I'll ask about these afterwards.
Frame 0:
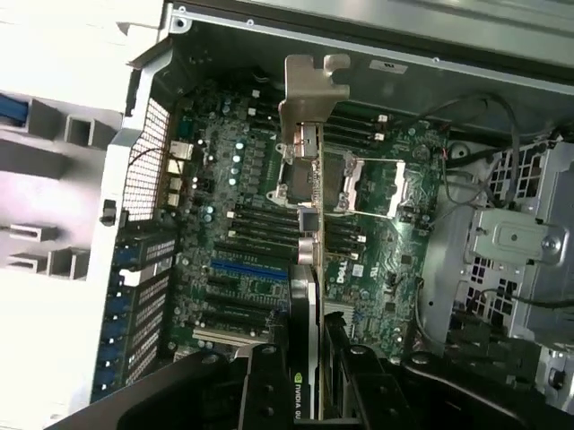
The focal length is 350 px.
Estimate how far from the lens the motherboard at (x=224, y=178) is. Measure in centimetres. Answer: Approx. 40.6 centimeters
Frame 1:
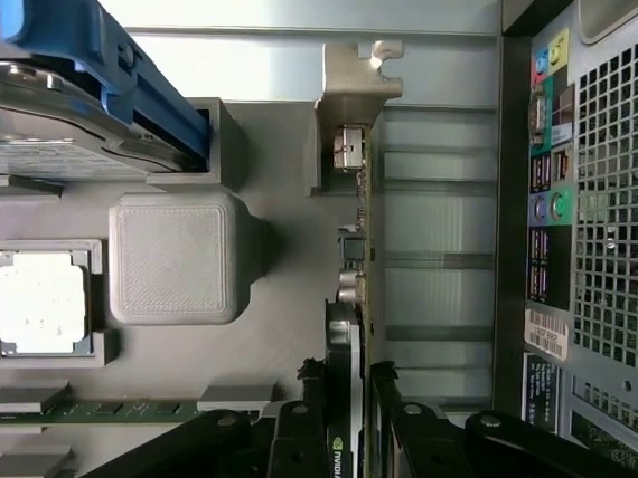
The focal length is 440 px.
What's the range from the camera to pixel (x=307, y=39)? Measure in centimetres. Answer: Approx. 23.7 centimeters
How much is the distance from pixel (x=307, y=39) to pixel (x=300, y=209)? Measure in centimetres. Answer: Approx. 9.2 centimeters
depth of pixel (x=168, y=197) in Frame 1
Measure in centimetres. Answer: Approx. 9.5 centimeters
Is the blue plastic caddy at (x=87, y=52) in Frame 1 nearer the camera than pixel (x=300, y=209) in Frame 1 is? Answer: Yes
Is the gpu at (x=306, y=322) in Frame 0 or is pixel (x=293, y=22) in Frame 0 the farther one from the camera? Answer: Pixel (x=293, y=22) in Frame 0
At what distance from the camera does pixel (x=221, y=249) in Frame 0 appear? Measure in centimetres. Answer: Approx. 40.0 centimeters
